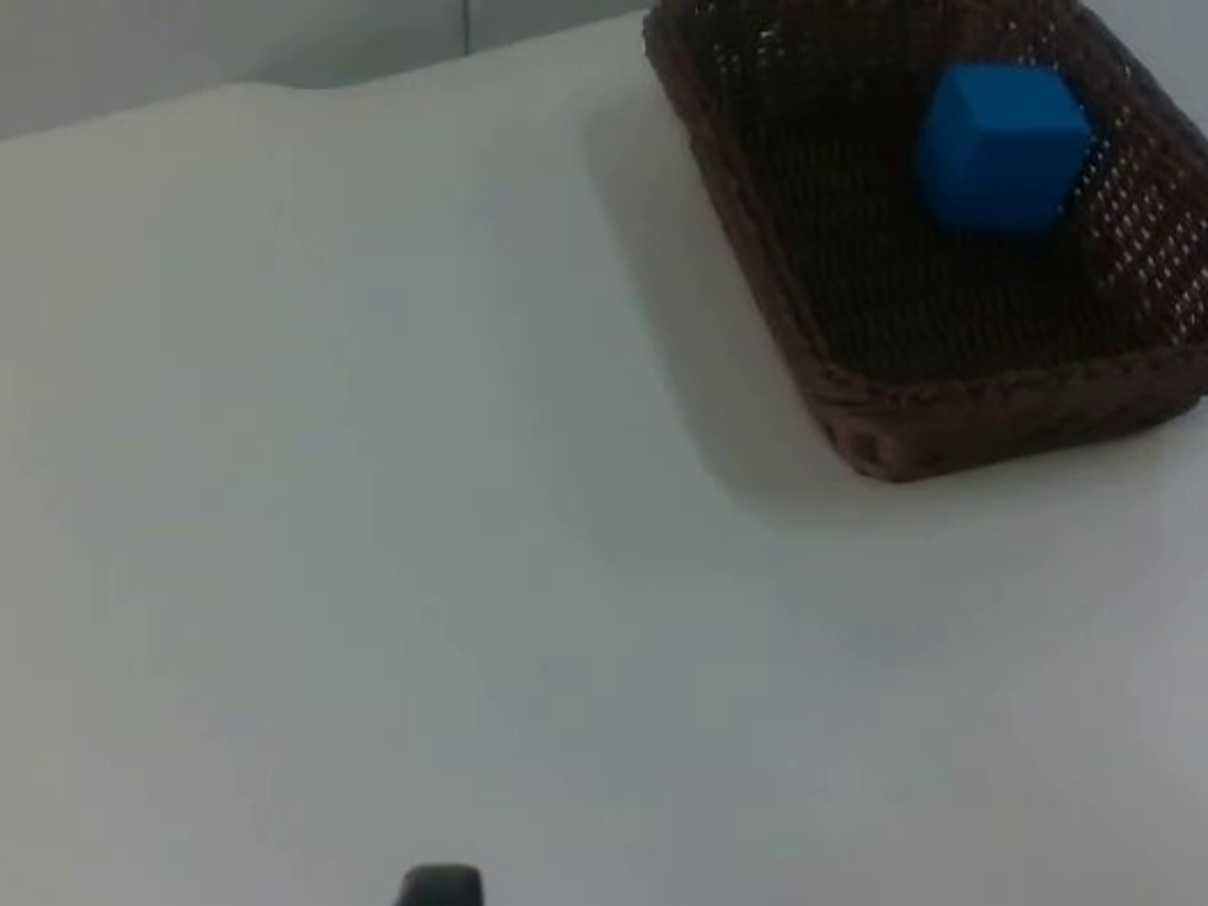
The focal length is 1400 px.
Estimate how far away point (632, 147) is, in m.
0.689
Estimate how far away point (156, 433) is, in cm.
56.6
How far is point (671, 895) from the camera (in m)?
0.429
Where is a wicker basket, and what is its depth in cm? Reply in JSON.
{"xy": [753, 229], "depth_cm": 53.2}
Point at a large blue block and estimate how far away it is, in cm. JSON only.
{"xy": [996, 147], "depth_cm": 57.5}
